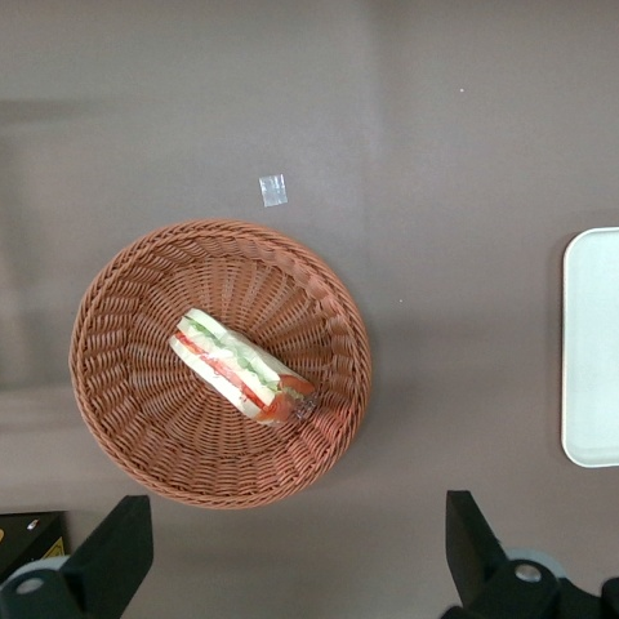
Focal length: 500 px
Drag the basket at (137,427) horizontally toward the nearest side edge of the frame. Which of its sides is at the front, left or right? Left
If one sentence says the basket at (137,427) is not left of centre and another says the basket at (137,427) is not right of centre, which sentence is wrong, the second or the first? The first
